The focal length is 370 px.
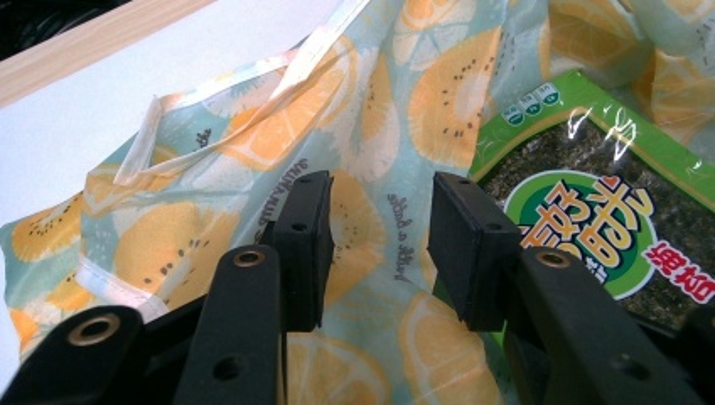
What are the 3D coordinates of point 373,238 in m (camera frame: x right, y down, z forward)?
(0.005, 0.012, 0.118)

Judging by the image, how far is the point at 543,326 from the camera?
0.064m

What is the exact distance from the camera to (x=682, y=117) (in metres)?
0.139

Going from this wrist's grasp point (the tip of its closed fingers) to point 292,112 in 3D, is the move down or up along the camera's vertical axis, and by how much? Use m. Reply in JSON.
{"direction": "up", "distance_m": 0.030}

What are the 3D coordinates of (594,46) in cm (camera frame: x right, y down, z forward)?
(9.6, -6.4, 14.8)

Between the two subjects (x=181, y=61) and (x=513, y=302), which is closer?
(x=513, y=302)

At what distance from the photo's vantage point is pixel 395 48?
0.138 meters

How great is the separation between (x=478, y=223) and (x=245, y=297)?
51 mm

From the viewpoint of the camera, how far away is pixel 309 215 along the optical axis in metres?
0.082

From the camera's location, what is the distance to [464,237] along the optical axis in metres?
0.084

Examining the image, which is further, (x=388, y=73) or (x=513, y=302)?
(x=388, y=73)

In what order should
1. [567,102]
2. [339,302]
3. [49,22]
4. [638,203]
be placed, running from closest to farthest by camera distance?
[339,302]
[638,203]
[567,102]
[49,22]

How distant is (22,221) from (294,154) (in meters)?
0.153

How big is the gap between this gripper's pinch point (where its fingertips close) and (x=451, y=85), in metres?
0.056

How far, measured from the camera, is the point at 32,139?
0.210 meters

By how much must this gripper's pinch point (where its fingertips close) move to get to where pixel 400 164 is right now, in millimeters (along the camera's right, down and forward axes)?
(5, -15, 15)

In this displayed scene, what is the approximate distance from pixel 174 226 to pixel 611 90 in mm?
179

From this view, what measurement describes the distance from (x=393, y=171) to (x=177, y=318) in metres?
0.080

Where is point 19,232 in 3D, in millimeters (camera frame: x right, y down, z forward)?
(-153, 13, 165)

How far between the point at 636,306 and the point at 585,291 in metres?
0.069

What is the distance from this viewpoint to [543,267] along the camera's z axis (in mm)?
72

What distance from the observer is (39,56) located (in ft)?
0.899

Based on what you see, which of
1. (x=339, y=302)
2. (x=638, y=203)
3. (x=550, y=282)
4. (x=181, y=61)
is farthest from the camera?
(x=181, y=61)

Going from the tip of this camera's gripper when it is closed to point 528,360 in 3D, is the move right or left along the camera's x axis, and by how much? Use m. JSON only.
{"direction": "right", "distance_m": 0.023}

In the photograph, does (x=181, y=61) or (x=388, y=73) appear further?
(x=181, y=61)

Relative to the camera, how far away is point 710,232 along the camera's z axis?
4.75 inches

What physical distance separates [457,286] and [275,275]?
4.5 cm
